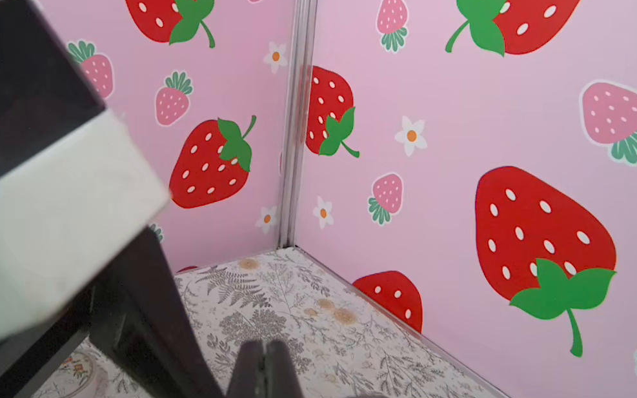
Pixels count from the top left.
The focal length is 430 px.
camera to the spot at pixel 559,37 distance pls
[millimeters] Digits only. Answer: 558
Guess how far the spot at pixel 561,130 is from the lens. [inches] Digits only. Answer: 22.7
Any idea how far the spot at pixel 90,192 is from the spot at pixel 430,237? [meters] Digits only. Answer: 0.710
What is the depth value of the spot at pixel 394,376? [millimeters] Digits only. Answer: 654
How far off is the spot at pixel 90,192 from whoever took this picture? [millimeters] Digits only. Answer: 71
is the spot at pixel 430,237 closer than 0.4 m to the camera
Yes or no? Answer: No.
